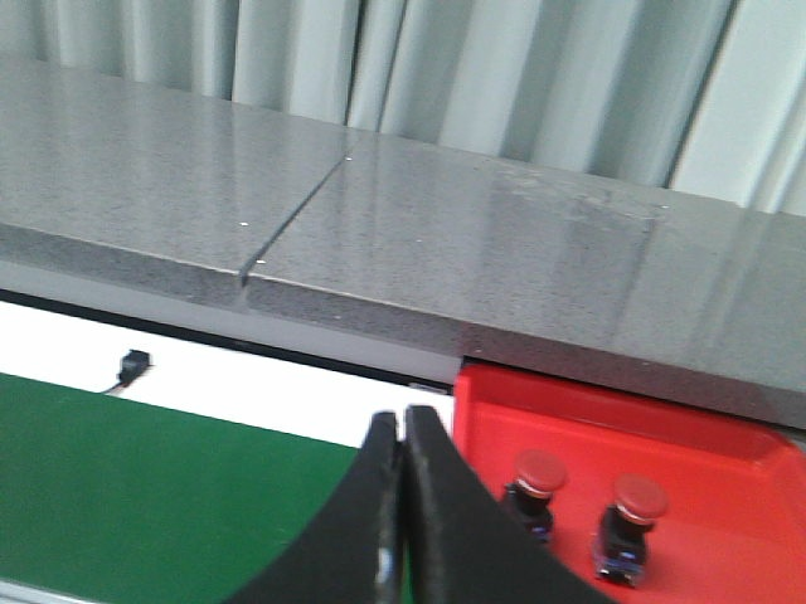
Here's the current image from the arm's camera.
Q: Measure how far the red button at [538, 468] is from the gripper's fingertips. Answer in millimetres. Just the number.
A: 343
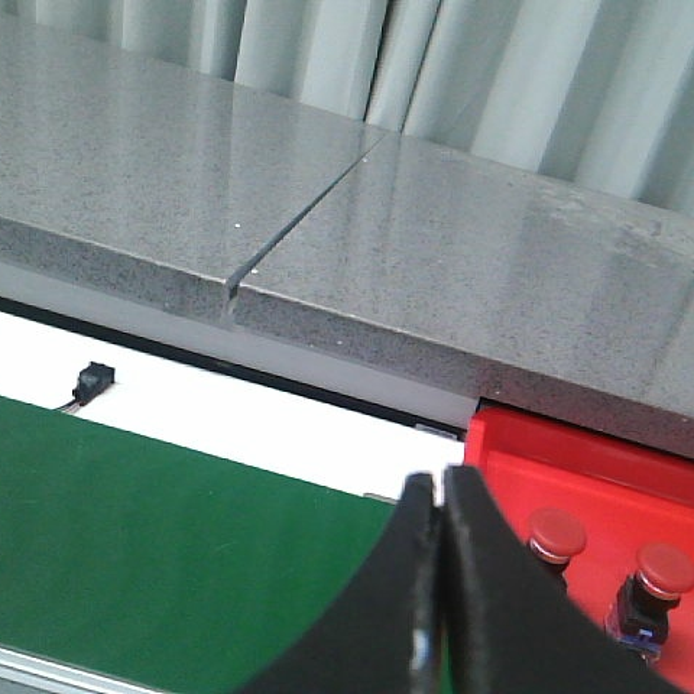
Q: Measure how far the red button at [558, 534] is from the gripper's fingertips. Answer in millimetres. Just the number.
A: 356
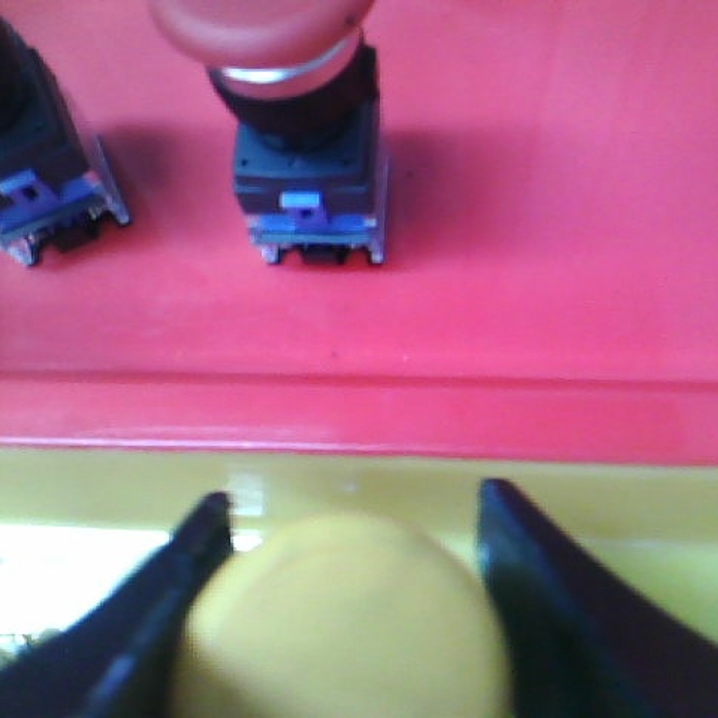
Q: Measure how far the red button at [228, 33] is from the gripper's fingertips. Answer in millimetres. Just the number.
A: 82
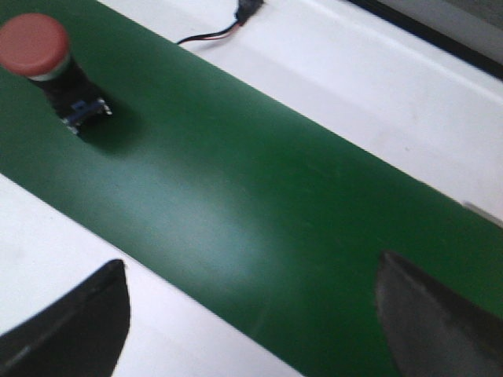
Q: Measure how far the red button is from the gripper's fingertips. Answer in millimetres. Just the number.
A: 170
